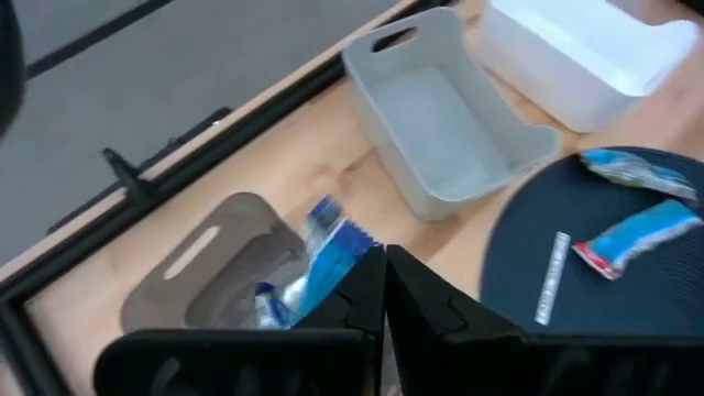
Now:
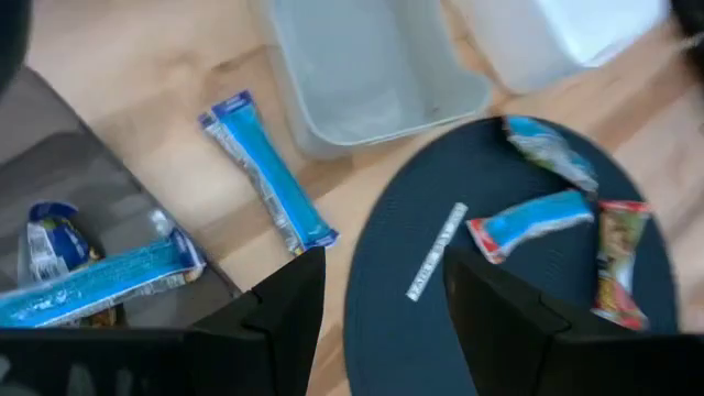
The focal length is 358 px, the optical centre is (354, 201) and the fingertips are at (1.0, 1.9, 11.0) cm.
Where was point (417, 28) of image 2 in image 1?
[483, 106]
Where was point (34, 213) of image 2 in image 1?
[257, 289]
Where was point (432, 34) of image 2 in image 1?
[498, 108]
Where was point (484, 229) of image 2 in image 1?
[591, 250]
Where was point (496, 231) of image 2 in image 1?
[604, 250]
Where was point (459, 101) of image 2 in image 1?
[534, 150]
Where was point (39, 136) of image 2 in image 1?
[248, 239]
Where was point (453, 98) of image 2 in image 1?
[528, 149]
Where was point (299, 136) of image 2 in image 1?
[416, 205]
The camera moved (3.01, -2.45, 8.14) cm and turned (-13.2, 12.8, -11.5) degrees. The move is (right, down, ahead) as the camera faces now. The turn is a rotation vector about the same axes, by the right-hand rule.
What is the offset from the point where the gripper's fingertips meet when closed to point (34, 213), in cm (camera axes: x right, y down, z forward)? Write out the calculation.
Match in image 1: (257, 289)
Lens distortion: small
Corrected for the turn = (257, 289) rotated by (13.2, -12.8, 11.5) degrees = (159, 178)
Parallax in x = 159 - 34 = 125 px
Pixels from centre = 159 - 354 = -195 px
Depth = (focal length * move right - pixels from centre * move ahead) / parallax = (358 * 3.01 - (-195) * 8.14) / 125 = (1077.58 - (-1587.3)) / 125 = 2664.88 / 125 = 21.3 cm
Right of the camera ~ -19.3 cm
Down from the camera ~ 0.7 cm
Offset = (right, down, depth) - fingertips = (-19.3, 0.7, 21.3) - (1.0, 1.9, 11.0) = (-20.3, -1.2, 10.3) cm
Would closing now pinch that exact spot? no
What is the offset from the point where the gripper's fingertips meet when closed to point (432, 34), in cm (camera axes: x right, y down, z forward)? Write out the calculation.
Match in image 1: (498, 108)
Lens distortion: small, but the point shifts too little to triangulate reliably
Depth ~ 29.2 cm
Right of the camera ~ 6.5 cm
Down from the camera ~ -13.8 cm
Offset = (right, down, depth) - fingertips = (6.5, -13.8, 29.2) - (1.0, 1.9, 11.0) = (5.5, -15.7, 18.2) cm
Would closing now pinch that exact spot? no
